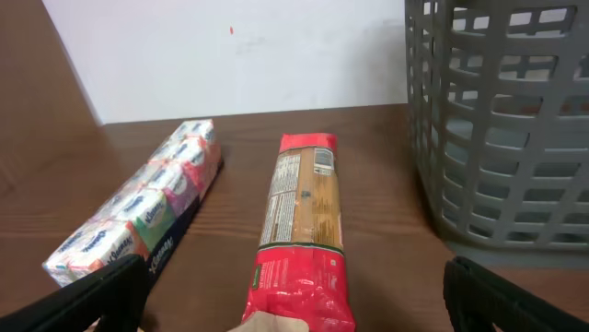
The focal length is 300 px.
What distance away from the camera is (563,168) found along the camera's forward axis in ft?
0.65

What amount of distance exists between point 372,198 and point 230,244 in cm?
18.0

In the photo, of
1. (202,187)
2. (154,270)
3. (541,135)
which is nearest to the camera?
(541,135)

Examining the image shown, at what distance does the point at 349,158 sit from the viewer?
45.7 centimetres

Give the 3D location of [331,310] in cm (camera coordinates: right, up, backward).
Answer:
(2.8, -11.5, -23.9)

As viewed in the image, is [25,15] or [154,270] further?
[25,15]

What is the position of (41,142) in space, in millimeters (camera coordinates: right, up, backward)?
(-477, 45, -553)

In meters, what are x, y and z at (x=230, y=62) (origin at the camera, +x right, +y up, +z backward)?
(-0.130, 0.205, -0.589)

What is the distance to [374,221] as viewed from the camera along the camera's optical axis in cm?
34.2

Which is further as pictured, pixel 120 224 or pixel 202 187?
pixel 202 187

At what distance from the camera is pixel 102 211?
295mm

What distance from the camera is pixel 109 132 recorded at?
654 mm

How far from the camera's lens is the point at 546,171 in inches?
7.95

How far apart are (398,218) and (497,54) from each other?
21.7 centimetres

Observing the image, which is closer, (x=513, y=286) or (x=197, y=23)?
(x=513, y=286)

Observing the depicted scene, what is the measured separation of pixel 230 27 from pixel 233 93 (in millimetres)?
129

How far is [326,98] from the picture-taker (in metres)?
0.61

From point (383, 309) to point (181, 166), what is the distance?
0.887 feet

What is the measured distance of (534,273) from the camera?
10.41 inches

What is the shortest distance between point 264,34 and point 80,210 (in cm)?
41.8

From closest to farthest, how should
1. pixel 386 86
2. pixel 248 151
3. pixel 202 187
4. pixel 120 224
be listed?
pixel 120 224 → pixel 202 187 → pixel 248 151 → pixel 386 86

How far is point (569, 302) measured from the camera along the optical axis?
9.46 inches

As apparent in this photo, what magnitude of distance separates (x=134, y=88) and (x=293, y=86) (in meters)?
0.34
